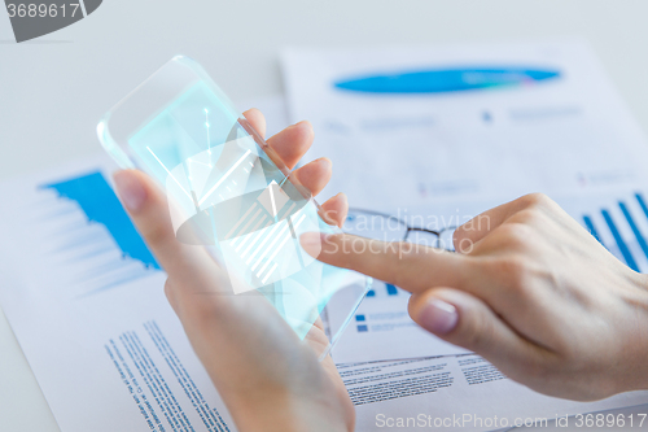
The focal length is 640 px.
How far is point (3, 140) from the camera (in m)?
0.402
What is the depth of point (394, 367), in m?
0.321
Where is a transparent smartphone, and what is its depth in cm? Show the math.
Position in the image: (230, 193)
Opposite edges: (139, 87), (344, 326)
Size in pixels = sqrt((344 - 139)^2 + (326 - 87)^2) = 315 px
Physical size ≈ 14.7 cm
Depth = focal length * physical size / size in pixels = 640 * 14.7 / 315 = 29.9 cm
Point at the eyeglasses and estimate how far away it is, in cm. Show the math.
Position in the image: (397, 228)
Opposite edges: (346, 219), (451, 239)
Size in pixels = sqrt((451 - 346)^2 + (239 - 219)^2) = 107 px
Physical size ≈ 6.4 cm
Depth = focal length * physical size / size in pixels = 640 * 6.4 / 107 = 38.3 cm
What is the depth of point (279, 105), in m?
0.435
